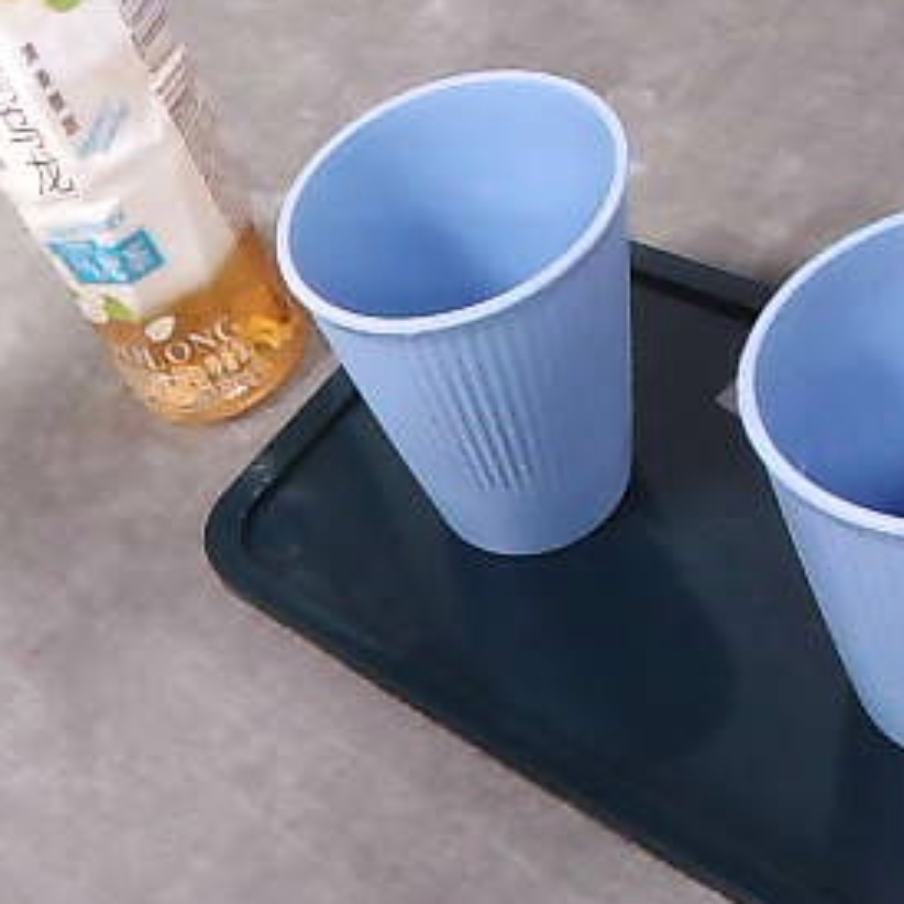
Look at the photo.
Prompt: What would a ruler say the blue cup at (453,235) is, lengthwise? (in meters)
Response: About 0.118m.

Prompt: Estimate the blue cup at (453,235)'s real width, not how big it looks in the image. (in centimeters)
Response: About 7.6cm.

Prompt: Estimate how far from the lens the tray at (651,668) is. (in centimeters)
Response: About 38.7cm.

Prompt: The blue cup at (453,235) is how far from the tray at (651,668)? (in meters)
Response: About 0.126m.

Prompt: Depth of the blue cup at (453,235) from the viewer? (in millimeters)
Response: About 396mm.

